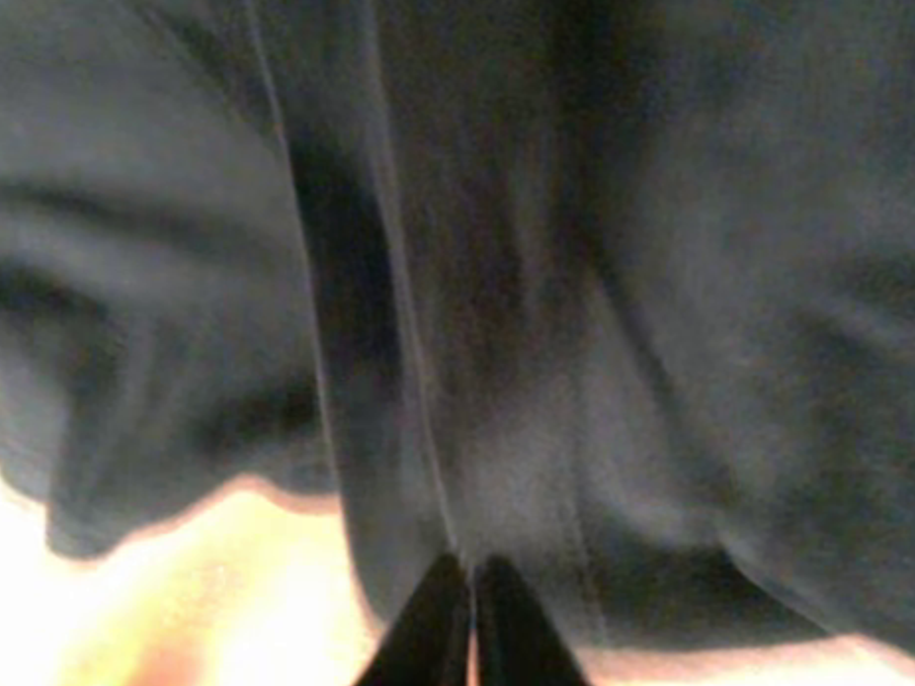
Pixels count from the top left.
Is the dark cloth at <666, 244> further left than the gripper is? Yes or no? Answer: no
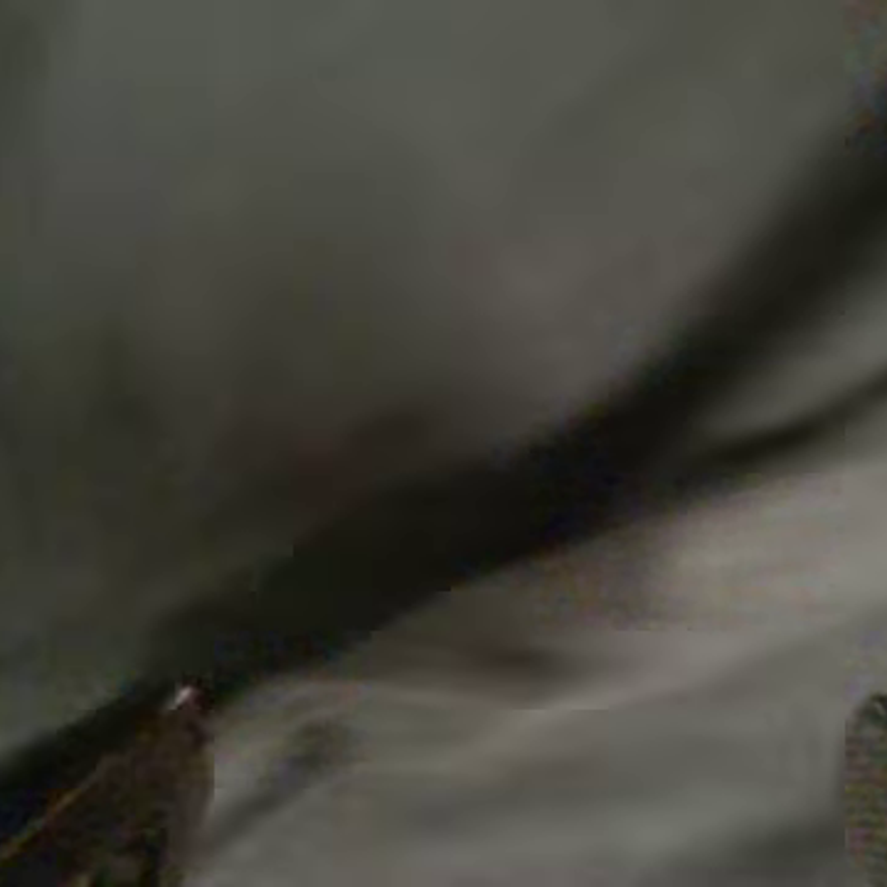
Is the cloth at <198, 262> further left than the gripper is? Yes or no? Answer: yes
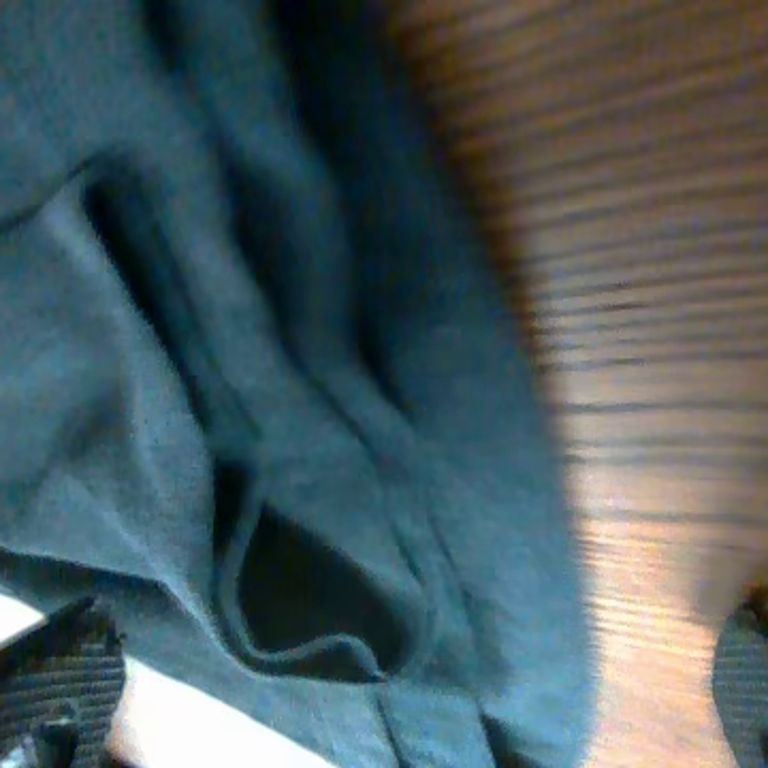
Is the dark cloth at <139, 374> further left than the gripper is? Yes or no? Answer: yes
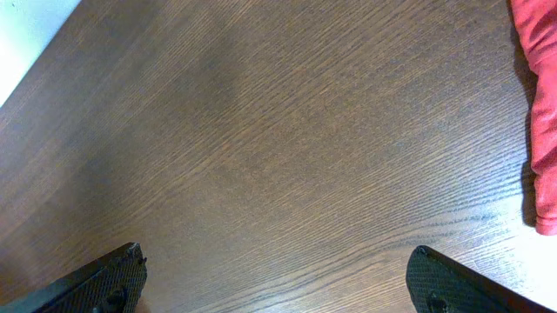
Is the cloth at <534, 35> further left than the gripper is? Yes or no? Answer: no
